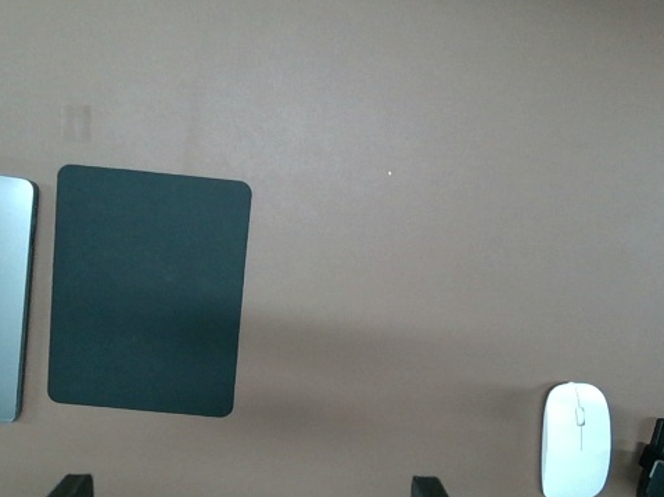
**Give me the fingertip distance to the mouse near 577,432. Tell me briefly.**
Straight-line range from the fingertips to the mouse near 577,432: 40.9cm.

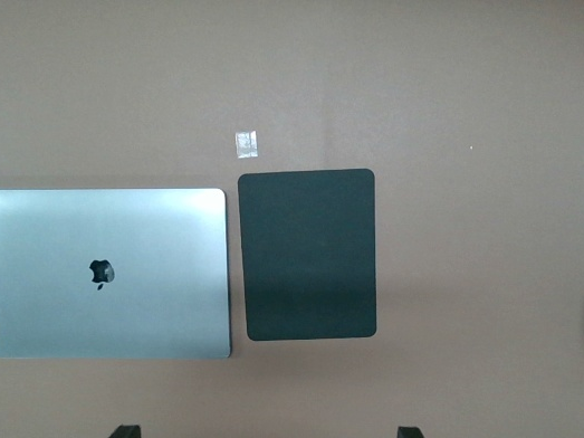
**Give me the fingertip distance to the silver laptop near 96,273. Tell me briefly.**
Straight-line range from the fingertips to the silver laptop near 96,273: 43.6cm.

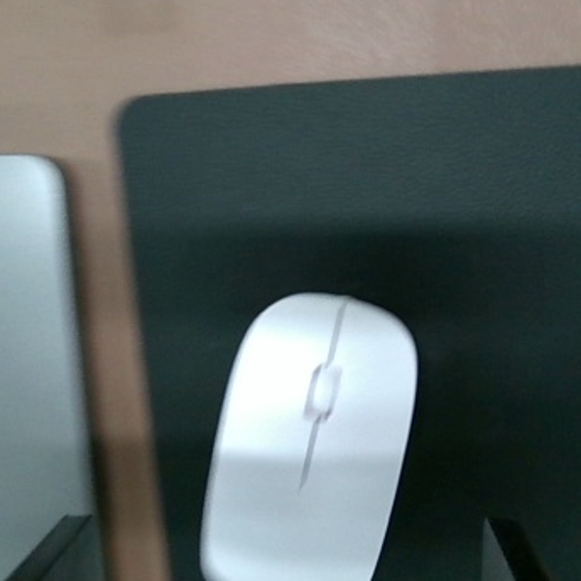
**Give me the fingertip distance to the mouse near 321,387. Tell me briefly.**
Straight-line range from the fingertips to the mouse near 321,387: 5.7cm.

